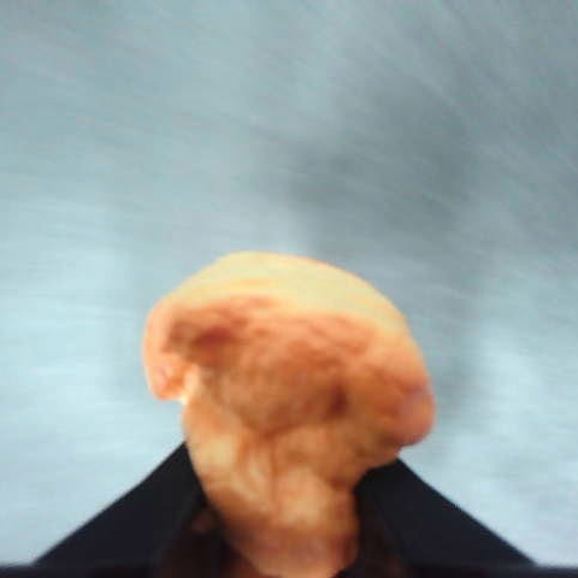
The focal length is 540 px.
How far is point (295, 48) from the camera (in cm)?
15.6
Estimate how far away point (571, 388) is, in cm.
16.2
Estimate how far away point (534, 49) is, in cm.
14.0
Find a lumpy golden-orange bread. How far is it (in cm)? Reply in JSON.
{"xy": [290, 364], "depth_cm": 7.9}
